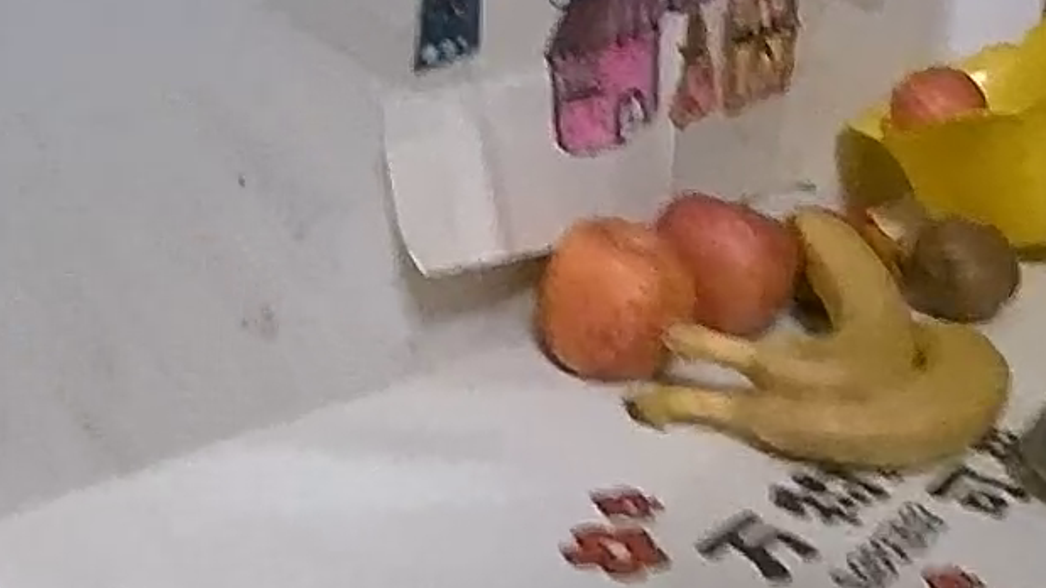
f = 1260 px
Would moving the banana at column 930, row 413 a bit to the right, as the camera sees it, bring it sideways closer to the small fruit at column 619, row 289? No.
To bring the small fruit at column 619, row 289 into the middle of the view after focusing on the banana, should I tell the operator to pan left or right? Left.
